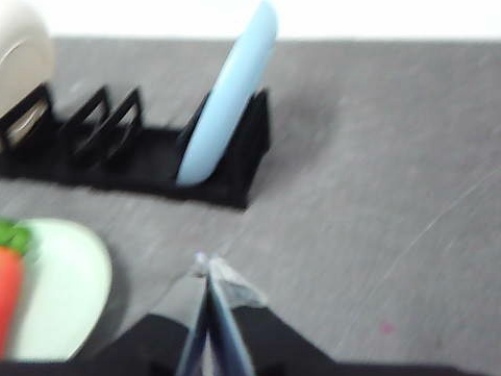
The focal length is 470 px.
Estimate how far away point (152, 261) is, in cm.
44.9
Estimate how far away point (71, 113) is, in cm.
69.7
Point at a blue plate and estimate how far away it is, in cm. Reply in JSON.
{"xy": [227, 92], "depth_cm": 38.4}
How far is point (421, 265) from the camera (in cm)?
40.4
